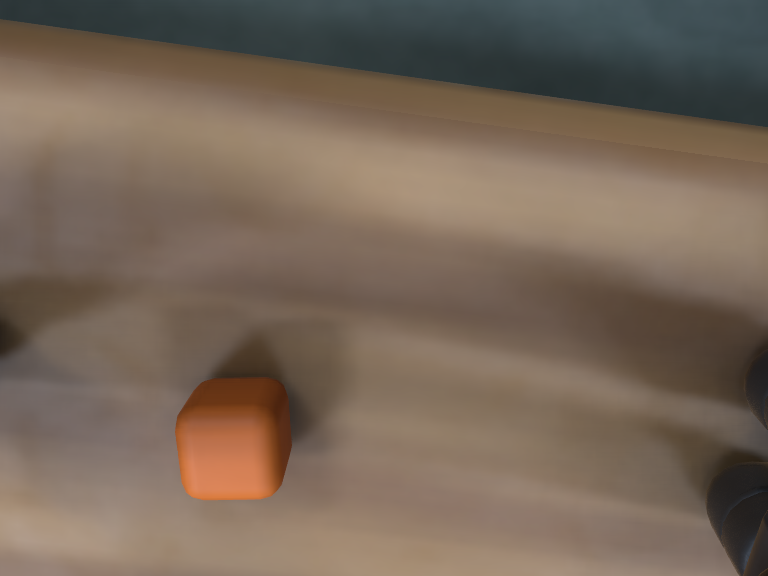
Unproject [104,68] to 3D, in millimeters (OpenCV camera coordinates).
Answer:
(-58, -45, 138)

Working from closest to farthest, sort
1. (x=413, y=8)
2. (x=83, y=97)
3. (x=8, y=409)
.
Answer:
(x=83, y=97), (x=8, y=409), (x=413, y=8)

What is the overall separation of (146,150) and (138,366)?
0.05 meters

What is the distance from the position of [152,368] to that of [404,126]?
8.0 cm

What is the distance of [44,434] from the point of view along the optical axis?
0.525 ft

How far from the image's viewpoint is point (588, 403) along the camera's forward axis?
0.513 ft

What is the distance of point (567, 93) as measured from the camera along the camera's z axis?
0.88m

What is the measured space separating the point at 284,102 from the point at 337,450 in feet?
0.27

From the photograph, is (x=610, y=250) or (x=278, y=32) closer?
(x=610, y=250)

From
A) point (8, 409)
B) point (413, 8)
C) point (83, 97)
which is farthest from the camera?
point (413, 8)

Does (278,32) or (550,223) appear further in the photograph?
(278,32)

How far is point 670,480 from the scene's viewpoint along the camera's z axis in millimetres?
162

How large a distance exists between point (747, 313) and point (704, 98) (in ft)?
2.79

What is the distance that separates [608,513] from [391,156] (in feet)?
0.34

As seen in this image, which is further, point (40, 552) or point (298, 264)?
point (40, 552)

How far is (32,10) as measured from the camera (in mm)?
860

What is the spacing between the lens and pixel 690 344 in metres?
0.15

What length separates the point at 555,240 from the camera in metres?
0.14

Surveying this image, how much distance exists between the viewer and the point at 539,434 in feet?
0.52

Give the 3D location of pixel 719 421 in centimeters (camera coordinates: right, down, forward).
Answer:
(7.9, 3.2, 15.7)

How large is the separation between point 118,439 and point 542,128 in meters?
0.12

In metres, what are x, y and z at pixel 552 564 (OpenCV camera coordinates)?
(0.043, 0.070, 0.170)

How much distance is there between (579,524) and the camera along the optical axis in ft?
0.55
